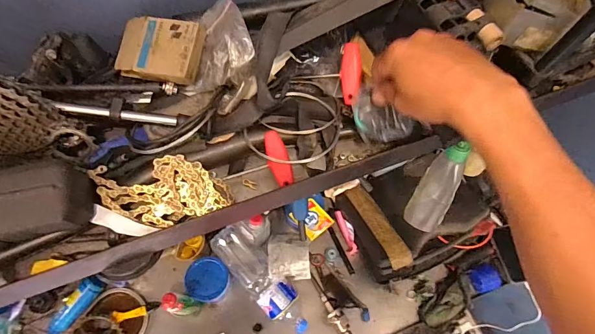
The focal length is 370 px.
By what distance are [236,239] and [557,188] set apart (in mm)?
767

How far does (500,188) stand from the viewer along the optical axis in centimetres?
29.6

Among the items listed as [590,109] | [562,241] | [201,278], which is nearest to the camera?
[562,241]

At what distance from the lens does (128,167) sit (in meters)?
0.42

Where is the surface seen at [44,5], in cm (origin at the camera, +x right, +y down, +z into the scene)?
(-27.3, -17.5, 39.6)

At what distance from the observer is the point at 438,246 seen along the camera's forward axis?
952 millimetres

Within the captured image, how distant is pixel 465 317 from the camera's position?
1.41 meters

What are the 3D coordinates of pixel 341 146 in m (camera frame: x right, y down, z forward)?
(0.058, -0.027, 0.480)

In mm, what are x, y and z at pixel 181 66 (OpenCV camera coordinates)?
(-128, -110, 403)

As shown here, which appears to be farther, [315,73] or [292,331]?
[292,331]

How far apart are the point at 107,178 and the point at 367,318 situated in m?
0.73

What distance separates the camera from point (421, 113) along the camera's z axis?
33.4cm

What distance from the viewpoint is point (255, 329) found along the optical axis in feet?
2.95

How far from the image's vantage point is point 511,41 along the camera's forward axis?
0.45 meters

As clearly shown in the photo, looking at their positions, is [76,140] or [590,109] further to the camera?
[590,109]

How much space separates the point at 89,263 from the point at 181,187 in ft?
0.40

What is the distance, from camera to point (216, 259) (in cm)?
87.8

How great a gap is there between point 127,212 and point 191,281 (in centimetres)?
52.4

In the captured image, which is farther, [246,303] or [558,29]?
[246,303]

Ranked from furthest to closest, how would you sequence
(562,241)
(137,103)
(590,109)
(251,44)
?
(590,109), (137,103), (251,44), (562,241)

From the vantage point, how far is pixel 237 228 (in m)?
0.96

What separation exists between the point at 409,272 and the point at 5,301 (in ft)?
2.72

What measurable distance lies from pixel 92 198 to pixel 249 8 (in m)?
0.28
